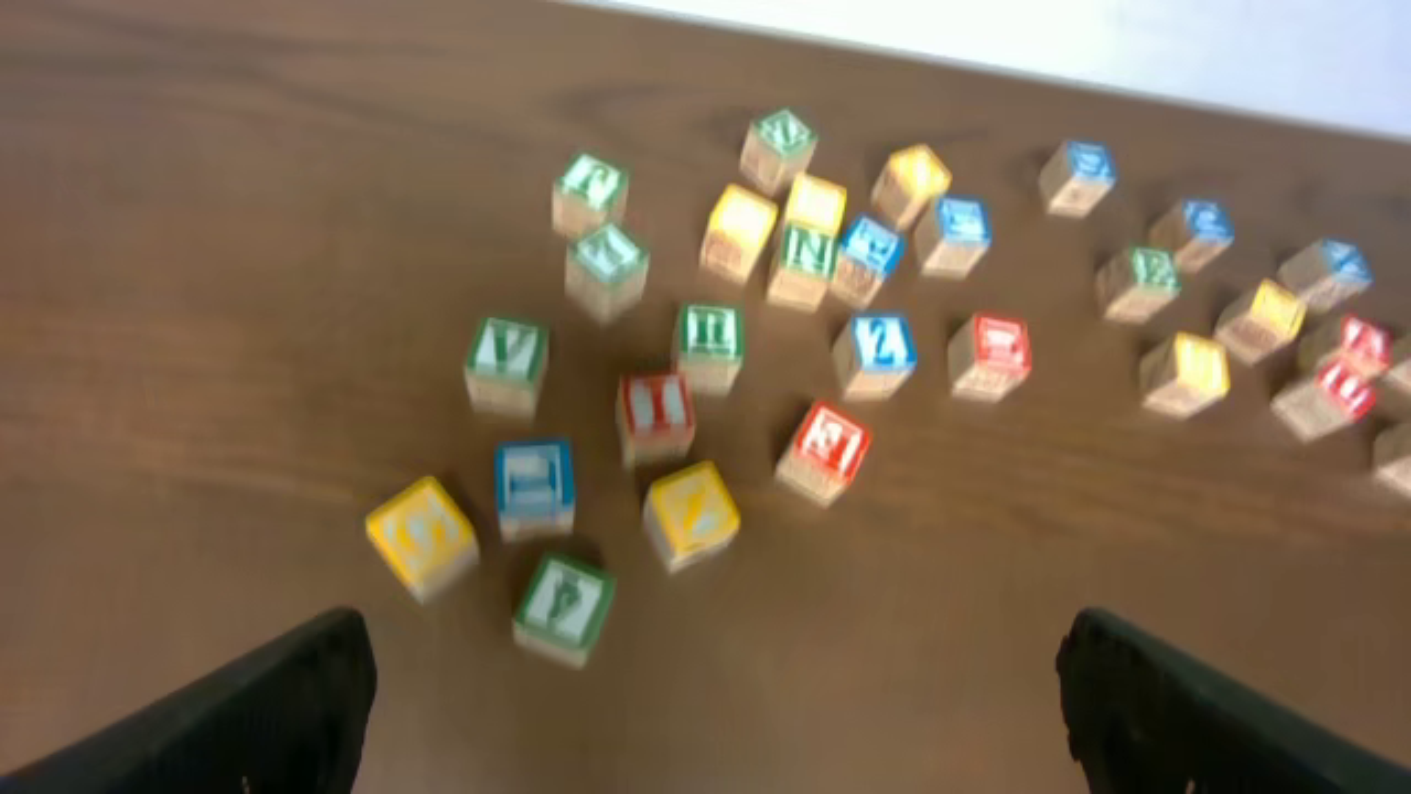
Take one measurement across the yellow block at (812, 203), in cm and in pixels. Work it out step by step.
Real size ≈ 3.0 cm
Endpoints: (790, 197), (843, 212)
Apparent size = √((843 − 790)² + (212 − 197)²) = 55 px
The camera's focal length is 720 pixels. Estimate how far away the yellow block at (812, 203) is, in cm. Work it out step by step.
Depth = focal length × real size / apparent size = 720 × 3.0 / 55 = 39.3 cm
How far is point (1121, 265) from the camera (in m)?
0.42
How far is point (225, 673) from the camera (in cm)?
7.3
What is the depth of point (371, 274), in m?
0.35
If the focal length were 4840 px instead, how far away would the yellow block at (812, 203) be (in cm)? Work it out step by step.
Depth = focal length × real size / apparent size = 4840 × 3.0 / 55 = 264.0 cm
